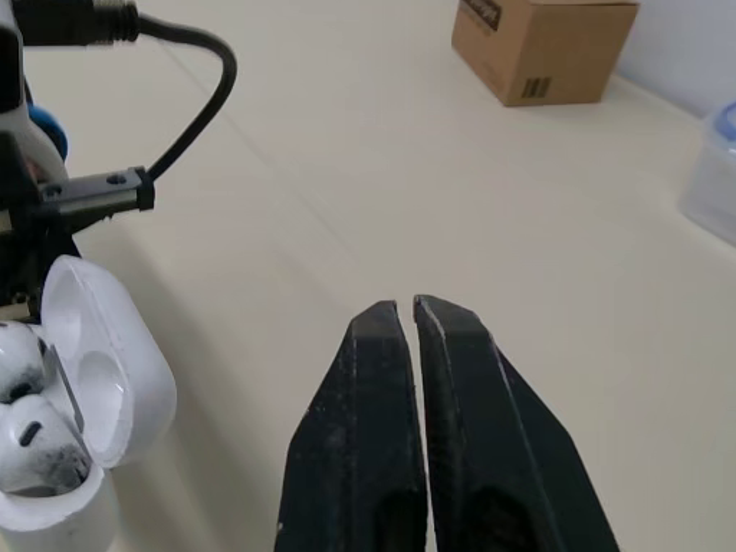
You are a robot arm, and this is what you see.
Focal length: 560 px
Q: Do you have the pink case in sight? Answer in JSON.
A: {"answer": false}
Q: Is the distance from the camera to the spot at pixel (75, 360) smaller than the distance from the camera to the spot at pixel (0, 69)? Answer in JSON.
A: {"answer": true}
